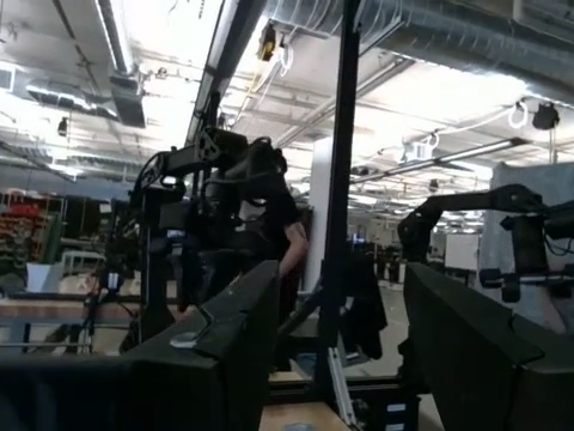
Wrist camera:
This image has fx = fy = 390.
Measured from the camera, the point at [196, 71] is 3.73 metres away.
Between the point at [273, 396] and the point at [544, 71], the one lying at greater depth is the point at [544, 71].
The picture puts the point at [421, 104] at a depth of 3.88 metres.
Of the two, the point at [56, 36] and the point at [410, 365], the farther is the point at [56, 36].
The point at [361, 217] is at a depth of 4.67 metres.
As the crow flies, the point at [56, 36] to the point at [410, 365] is 4.05 metres.
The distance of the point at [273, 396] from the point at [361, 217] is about 4.00 metres.
